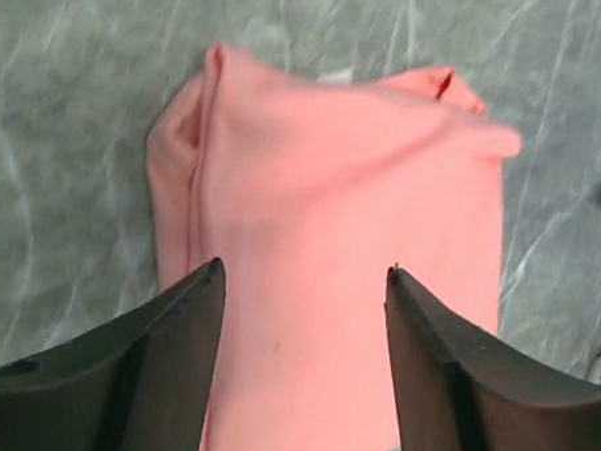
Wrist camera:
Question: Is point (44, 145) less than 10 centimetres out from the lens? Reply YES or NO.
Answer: NO

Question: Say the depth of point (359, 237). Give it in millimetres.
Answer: About 273 millimetres from the camera.

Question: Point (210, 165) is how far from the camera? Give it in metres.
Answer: 0.212 metres or so.

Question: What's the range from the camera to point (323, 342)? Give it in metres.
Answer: 0.263 metres or so.

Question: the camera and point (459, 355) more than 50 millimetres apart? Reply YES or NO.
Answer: YES

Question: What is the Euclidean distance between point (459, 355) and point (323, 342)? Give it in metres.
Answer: Somewhere around 0.184 metres.

